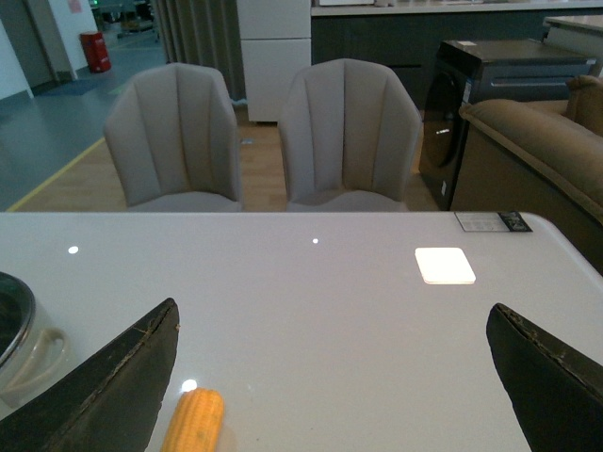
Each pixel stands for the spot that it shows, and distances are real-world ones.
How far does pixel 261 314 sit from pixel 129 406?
510 millimetres

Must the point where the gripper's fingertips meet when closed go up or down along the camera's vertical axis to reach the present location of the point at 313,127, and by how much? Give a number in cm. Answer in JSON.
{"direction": "up", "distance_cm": 35.1}

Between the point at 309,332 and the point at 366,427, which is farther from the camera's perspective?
the point at 309,332

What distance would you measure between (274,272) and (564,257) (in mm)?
538

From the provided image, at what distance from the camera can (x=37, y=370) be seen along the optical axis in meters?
0.367

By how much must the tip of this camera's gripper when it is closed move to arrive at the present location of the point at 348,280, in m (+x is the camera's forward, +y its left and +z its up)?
(0.543, -0.072, -0.063)

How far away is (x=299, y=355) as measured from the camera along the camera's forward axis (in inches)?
20.03

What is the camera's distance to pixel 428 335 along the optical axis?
1.761 feet

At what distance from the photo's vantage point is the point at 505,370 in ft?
0.307

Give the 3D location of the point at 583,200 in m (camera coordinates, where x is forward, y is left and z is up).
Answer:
(1.027, -0.780, 0.084)

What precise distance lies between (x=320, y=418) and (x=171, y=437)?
16.5 centimetres

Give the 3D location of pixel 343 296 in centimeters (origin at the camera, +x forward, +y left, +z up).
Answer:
(61.0, -6.8, -10.7)

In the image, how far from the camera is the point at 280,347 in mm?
522

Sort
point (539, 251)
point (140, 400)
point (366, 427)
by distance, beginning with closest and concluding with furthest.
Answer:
1. point (140, 400)
2. point (366, 427)
3. point (539, 251)

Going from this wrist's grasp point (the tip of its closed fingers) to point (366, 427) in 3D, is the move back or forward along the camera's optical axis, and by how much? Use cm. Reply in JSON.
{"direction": "forward", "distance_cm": 32.2}

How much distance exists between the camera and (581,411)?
0.071m

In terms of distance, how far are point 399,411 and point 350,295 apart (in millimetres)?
206

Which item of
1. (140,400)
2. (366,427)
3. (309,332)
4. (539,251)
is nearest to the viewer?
(140,400)

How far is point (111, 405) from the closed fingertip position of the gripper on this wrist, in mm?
54

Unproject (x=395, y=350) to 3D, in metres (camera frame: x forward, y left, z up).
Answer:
(0.514, -0.129, -0.166)

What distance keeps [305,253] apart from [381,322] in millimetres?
207

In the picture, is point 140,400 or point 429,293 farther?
point 429,293

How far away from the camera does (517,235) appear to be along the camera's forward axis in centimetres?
74.9

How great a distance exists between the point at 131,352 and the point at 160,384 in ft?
0.054

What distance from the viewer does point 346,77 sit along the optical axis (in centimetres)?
114.3

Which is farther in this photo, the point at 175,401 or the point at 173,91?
the point at 173,91

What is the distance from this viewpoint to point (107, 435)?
0.070 m
